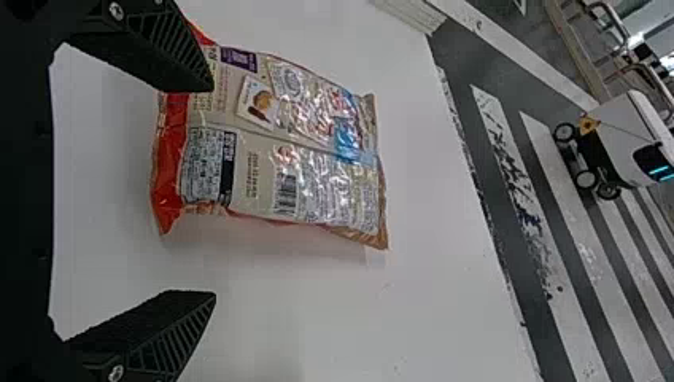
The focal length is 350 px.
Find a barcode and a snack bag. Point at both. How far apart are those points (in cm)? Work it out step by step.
Barcode: at (286, 180), depth ≈ 25.9 cm
Snack bag: at (266, 155), depth ≈ 25.5 cm
Difference in the image plane ≈ 2.4 cm
Depth difference = 25.9 - 25.5 = 0.4 cm
Distance = √(difference in the image plane² + depth difference²) = √(2.4² + 0.4²) = 2.4 cm
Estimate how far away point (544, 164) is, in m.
2.905
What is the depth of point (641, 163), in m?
2.824
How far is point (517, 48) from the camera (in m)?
3.997
